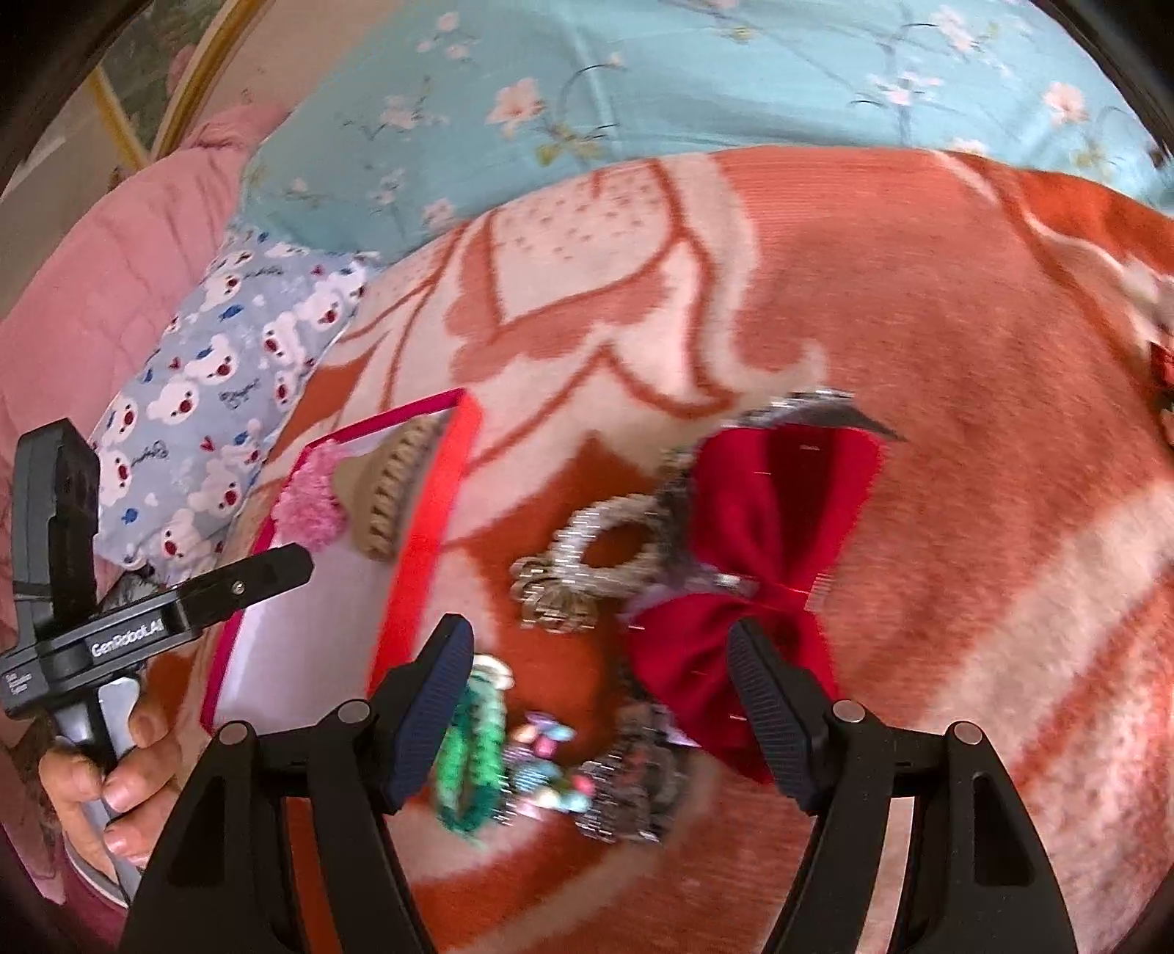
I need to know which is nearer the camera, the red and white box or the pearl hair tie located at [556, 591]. Looks like the pearl hair tie.
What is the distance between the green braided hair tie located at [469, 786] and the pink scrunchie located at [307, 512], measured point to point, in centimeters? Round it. I get 24 centimeters.
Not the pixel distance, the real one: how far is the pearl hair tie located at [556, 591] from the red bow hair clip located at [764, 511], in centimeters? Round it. Looks like 11 centimeters.
